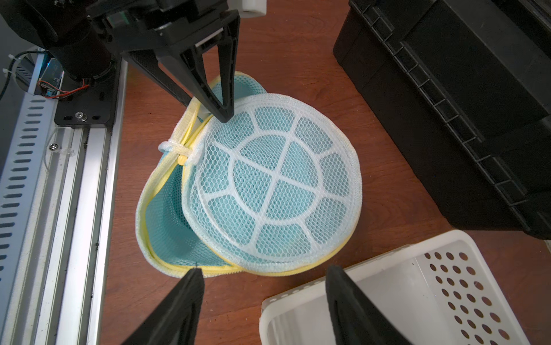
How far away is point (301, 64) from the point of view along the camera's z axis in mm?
379

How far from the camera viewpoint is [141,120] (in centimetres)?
29.4

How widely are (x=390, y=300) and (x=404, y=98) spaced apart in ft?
0.916

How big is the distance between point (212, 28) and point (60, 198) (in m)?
0.281

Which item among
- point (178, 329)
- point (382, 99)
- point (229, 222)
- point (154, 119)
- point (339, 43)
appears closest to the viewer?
point (178, 329)

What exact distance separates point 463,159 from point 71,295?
0.514 meters

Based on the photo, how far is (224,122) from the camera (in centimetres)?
17.7

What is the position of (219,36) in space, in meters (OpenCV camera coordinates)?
(-0.035, -0.094, 0.147)

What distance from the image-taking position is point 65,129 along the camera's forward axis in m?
0.270

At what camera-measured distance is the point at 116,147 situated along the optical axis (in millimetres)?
275

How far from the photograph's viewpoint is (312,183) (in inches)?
7.57

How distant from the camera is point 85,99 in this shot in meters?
0.278

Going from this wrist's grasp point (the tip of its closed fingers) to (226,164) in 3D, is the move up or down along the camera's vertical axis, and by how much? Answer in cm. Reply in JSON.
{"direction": "up", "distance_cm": 5.5}

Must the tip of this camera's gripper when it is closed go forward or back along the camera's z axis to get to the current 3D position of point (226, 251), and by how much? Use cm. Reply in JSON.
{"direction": "forward", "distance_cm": 6.1}

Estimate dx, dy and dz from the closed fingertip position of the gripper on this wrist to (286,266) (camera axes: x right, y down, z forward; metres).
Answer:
(0.017, 0.026, 0.068)

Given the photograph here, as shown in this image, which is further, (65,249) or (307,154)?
(65,249)

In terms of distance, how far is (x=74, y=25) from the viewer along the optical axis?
0.751 ft

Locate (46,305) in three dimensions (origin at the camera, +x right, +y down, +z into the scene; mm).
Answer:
(-242, 140, 213)

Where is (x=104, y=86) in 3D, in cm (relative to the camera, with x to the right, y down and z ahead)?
(-24.1, -11.5, 28.9)

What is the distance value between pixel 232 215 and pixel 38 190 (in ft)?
0.880

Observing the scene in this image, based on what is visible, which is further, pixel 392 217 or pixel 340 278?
pixel 392 217

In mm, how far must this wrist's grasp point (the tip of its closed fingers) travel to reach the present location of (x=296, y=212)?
92

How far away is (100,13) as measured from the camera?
11.5 centimetres

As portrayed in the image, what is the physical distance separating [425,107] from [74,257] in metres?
0.497

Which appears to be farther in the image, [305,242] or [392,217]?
[392,217]

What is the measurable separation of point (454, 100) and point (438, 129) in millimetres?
40

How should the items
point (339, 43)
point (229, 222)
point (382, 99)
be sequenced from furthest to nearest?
point (339, 43), point (382, 99), point (229, 222)
